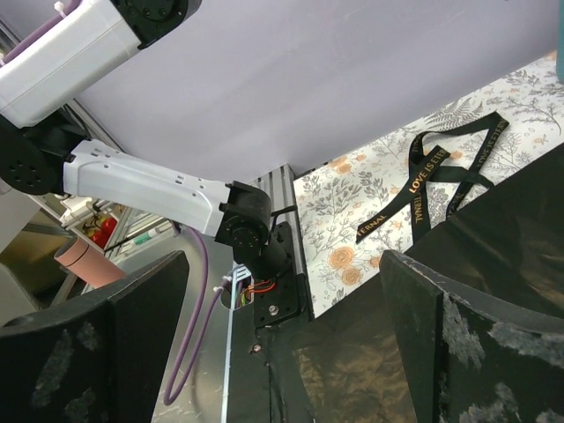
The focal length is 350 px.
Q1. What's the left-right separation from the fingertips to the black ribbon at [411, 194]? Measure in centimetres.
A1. right: 19.1

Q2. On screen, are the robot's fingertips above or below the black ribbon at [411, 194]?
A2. below

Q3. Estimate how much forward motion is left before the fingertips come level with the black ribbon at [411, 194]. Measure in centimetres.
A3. 27.3

